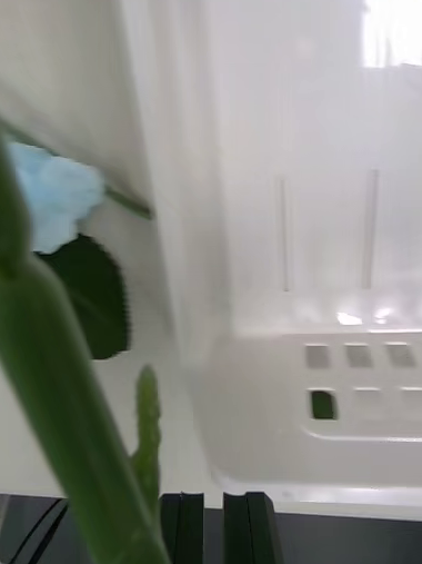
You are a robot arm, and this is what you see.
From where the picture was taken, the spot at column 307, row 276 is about 27.1 cm away.
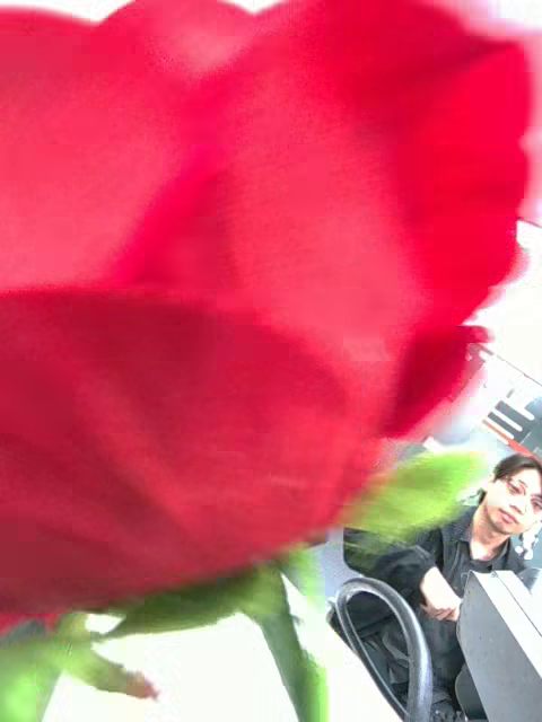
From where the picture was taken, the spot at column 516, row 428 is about 529.7 cm away.
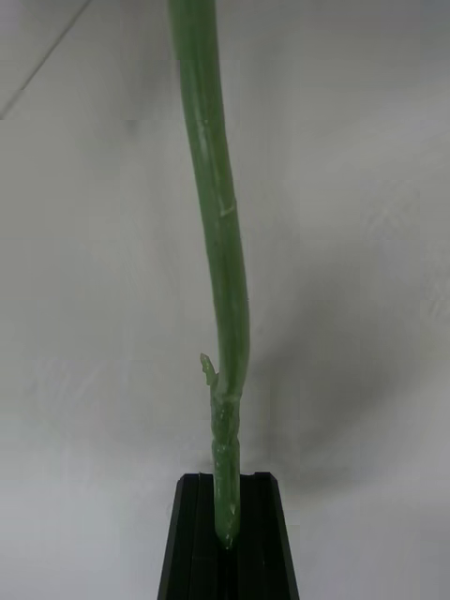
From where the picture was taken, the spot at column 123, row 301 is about 9.3 cm away.
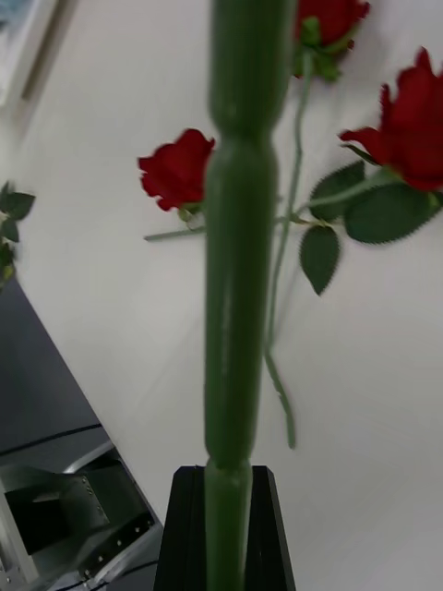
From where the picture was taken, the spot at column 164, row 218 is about 41.8 cm away.
